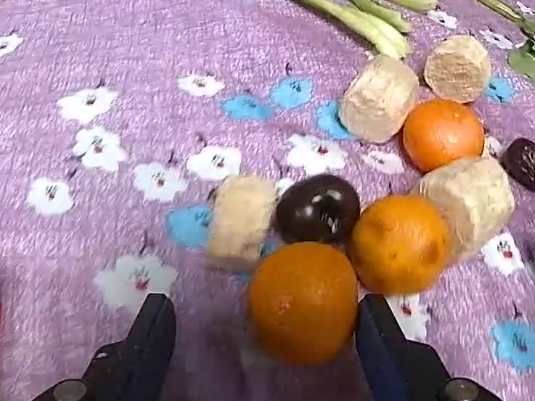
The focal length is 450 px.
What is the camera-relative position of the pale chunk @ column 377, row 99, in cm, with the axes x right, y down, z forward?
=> [4.5, -3.5, 17.3]
